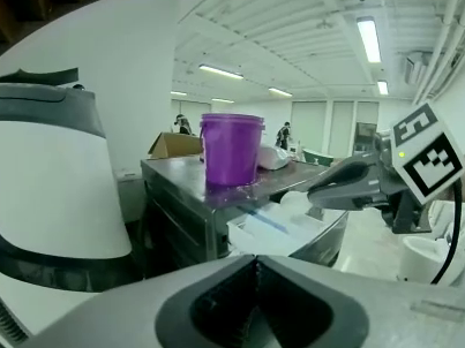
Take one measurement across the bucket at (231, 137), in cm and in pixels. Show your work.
Physical span ≈ 12.6 cm
Opposite edges: (204, 149), (257, 149)
Span in pixels = 257 - 204 = 53 px
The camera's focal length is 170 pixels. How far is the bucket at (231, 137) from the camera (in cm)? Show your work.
Distance from the camera = focal length * physical span / span in pixels = 170 * 12.6 / 53 = 40.4 cm
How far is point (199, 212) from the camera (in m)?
0.317
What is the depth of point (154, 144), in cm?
111.7
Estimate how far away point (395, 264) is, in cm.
145.9
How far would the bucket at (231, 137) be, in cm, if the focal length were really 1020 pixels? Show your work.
Distance from the camera = focal length * physical span / span in pixels = 1020 * 12.6 / 53 = 242.5 cm
